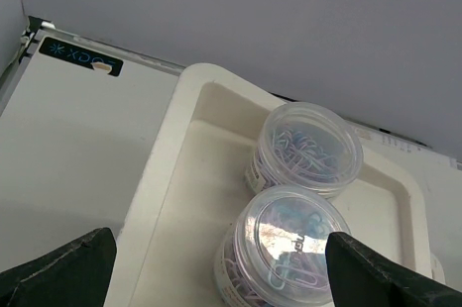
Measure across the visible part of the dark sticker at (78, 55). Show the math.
Real size ≈ 11.1 cm
Edge pixels: (42, 44), (120, 69)
Apparent size = √((120 − 42)² + (69 − 44)²) = 82 px
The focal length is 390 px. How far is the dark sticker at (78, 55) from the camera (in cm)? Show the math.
Depth = focal length × real size / apparent size = 390 × 11.1 / 82 = 52.8 cm
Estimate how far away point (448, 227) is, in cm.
63.5
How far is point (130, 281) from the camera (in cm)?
16.9
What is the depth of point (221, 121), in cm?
25.2
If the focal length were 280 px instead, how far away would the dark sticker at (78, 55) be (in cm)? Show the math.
Depth = focal length × real size / apparent size = 280 × 11.1 / 82 = 37.9 cm
